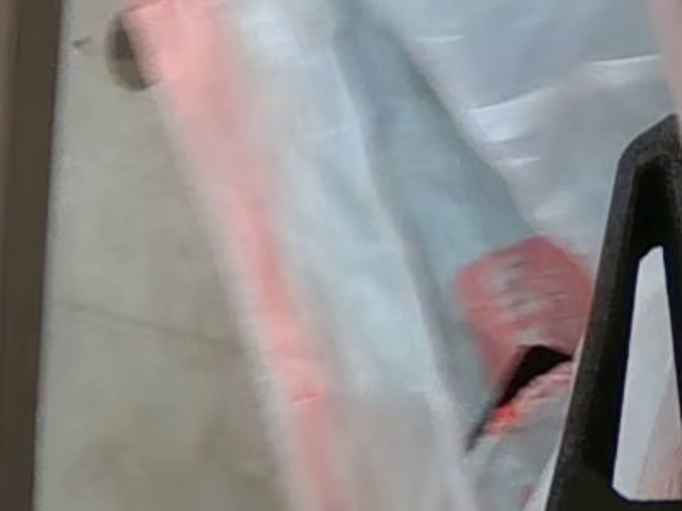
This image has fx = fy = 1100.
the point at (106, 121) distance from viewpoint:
80 cm
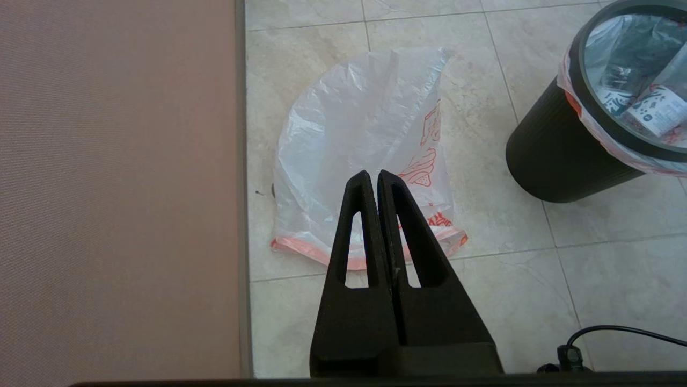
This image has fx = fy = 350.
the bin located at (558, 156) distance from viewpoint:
58 cm
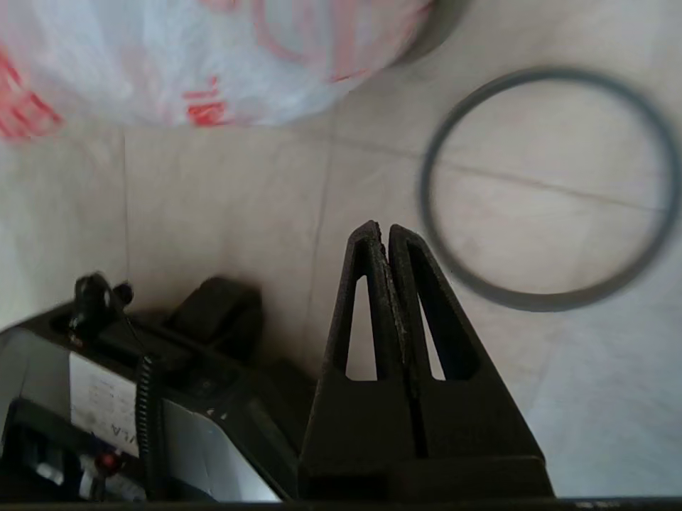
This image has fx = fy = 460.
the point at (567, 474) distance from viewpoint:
56 cm
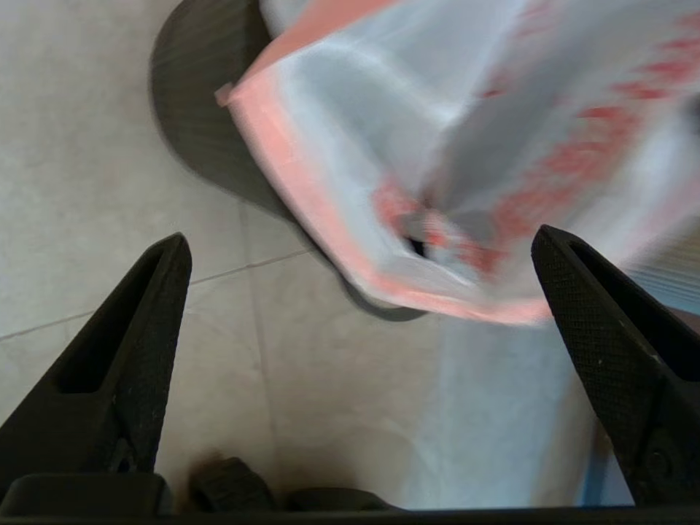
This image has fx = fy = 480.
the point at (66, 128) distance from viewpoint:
41 cm
